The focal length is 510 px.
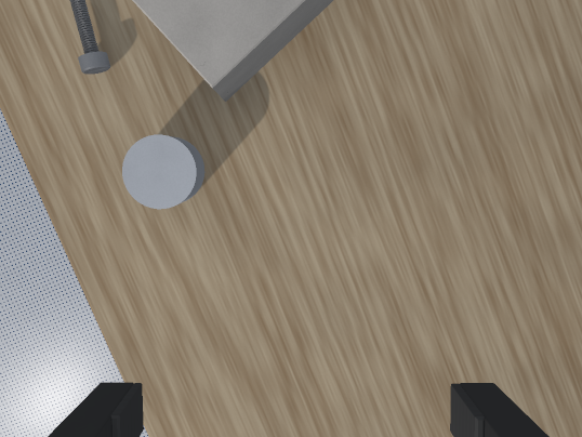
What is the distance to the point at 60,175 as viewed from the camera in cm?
28.5

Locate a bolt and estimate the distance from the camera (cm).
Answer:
(87, 36), 26.6 cm

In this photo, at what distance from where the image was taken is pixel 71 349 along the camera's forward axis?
1094mm

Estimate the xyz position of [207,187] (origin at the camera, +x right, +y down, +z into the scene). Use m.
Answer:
(-0.047, -0.017, 0.287)

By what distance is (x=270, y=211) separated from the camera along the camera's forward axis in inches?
11.42

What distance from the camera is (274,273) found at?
0.965 feet

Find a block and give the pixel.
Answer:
(243, 4)

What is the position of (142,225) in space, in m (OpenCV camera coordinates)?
(-0.084, 0.004, 0.289)

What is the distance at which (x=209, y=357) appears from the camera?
11.78 inches

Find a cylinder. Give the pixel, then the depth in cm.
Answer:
(162, 171), 25.7 cm

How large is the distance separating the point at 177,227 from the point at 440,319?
159 millimetres

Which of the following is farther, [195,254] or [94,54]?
[195,254]

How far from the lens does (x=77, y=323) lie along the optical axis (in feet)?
3.57

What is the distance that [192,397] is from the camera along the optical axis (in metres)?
0.30

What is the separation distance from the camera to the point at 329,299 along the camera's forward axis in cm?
29.7

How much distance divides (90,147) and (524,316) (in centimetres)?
26.4

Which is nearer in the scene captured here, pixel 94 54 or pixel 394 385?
pixel 94 54

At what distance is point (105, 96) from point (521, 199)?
0.784ft

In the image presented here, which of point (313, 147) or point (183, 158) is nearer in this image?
point (183, 158)

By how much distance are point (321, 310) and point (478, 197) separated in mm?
109
